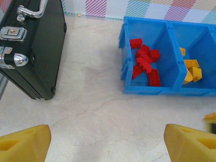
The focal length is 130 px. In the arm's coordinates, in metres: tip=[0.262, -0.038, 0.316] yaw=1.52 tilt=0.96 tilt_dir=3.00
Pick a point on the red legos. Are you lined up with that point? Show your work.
Red legos: pixel (145, 64)
Where the gripper would land, going straight down: (92, 147)
Offset right in the picture ≈ 0.153 m
Offset up in the picture ≈ 0.234 m
Picture right, in the arm's axes = (cos(yaw), sin(yaw)) = (cos(1.52), sin(1.52)) = (0.051, 0.999)
Picture up, in the arm's axes = (-sin(yaw), cos(yaw)) = (-0.999, 0.051)
Move = offset right * picture right + offset up * picture up = 0.153 * (0.051, 0.999) + 0.234 * (-0.999, 0.051) = (-0.226, 0.165) m
Goal = tip + move = (0.262, -0.038) + (-0.226, 0.165) = (0.036, 0.127) m
Length of the move = sqrt((-0.226)^2 + 0.165^2) = 0.280 m
Lined up (within 0.02 m)? 0.280 >= 0.02, so no
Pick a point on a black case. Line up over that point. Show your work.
Black case: pixel (30, 50)
Where the gripper would land, going straight down: (92, 147)
Offset right in the picture ≈ -0.120 m
Offset up in the picture ≈ 0.142 m
Picture right, in the arm's axes = (cos(yaw), sin(yaw)) = (cos(1.52), sin(1.52)) = (0.051, 0.999)
Picture up, in the arm's axes = (-sin(yaw), cos(yaw)) = (-0.999, 0.051)
Move = offset right * picture right + offset up * picture up = -0.120 * (0.051, 0.999) + 0.142 * (-0.999, 0.051) = (-0.148, -0.113) m
Goal = tip + move = (0.262, -0.038) + (-0.148, -0.113) = (0.114, -0.151) m
Length of the move = sqrt((-0.148)^2 + (-0.113)^2) = 0.186 m
Lined up before the move (within 0.02 m)? 0.186 >= 0.02, so no
